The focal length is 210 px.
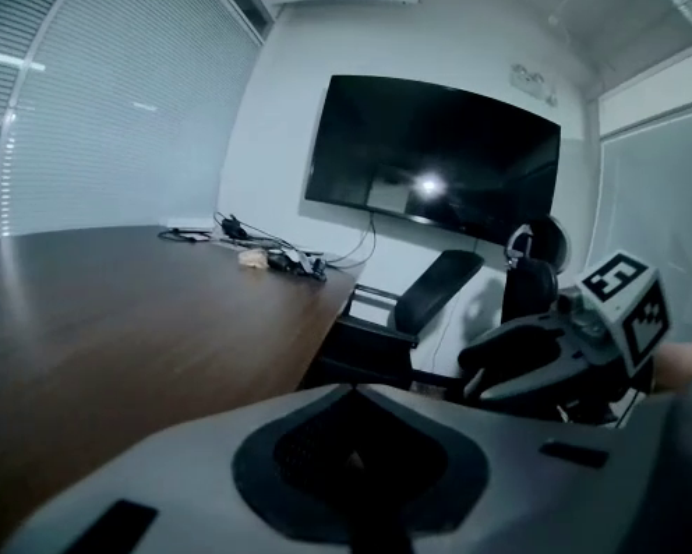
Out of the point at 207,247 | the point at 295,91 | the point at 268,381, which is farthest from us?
the point at 295,91

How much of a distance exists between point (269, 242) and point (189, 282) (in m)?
0.71

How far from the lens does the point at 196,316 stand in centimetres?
30.7

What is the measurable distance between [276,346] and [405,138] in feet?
3.50

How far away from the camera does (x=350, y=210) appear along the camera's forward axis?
1.16 metres

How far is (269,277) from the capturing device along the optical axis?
60.0cm

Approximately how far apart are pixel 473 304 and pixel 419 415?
1245 mm

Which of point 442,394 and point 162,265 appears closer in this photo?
point 162,265

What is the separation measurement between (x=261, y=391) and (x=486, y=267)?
1208mm

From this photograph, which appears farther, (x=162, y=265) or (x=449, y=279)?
(x=449, y=279)

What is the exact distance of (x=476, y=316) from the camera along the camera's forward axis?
109.7cm

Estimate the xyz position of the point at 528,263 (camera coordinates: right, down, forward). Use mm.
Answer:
(514, -41, 484)

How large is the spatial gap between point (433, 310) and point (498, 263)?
634 mm

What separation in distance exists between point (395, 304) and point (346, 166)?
78.4 cm

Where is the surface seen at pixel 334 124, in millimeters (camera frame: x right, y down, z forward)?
(-65, -797, 966)

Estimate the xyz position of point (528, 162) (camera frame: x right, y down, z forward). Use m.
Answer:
(0.908, -0.581, 0.779)

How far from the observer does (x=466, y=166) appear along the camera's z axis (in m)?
0.86

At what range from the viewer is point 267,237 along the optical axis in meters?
1.21

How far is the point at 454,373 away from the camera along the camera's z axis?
120.4cm

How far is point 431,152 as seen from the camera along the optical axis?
2.926 ft

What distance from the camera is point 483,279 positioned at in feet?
3.44

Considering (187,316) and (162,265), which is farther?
(162,265)

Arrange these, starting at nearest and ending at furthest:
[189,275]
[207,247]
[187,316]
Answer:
[187,316] → [189,275] → [207,247]
